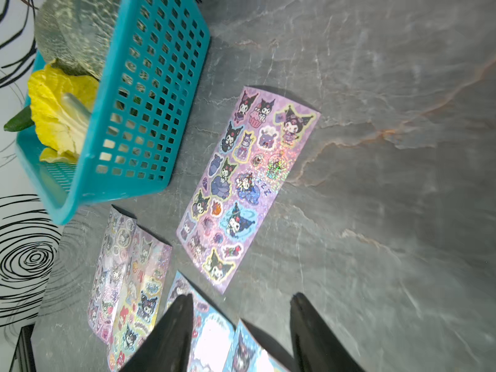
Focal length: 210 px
Starting from the current fingertip position, how should the arm move in the gripper frame to reach the pink sticker sheet @ (x=263, y=137), in centimeters?

2.0 centimeters right, then 4.0 centimeters up, then 12.4 centimeters forward

